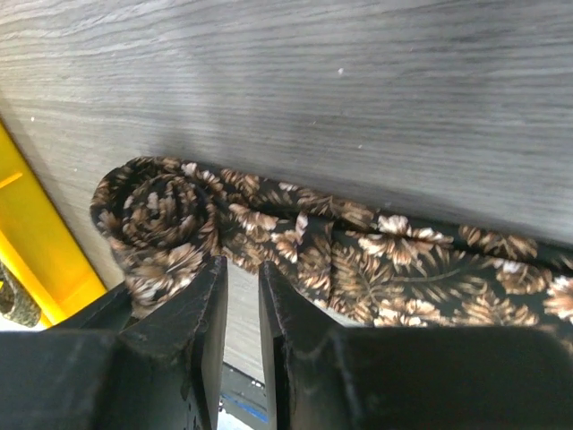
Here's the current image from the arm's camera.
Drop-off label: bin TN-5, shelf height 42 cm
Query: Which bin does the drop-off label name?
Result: The label names bin TN-5.
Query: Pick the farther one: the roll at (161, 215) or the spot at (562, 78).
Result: The roll at (161, 215)
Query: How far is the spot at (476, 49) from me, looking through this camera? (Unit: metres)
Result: About 0.099 m
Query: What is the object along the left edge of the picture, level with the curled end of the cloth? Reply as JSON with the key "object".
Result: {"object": "yellow plastic item"}
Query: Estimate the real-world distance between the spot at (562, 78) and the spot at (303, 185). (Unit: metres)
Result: About 0.086 m
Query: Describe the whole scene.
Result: A dark strip of cloth with a brown and cream flower print lies across a grey surface, with its left end curled up. A bright yellow plastic item is at the left edge. Two black gripper fingers reach in from the bottom.
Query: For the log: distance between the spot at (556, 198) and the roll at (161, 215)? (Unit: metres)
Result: About 0.141 m
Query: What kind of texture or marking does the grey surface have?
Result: Streaky wood grain
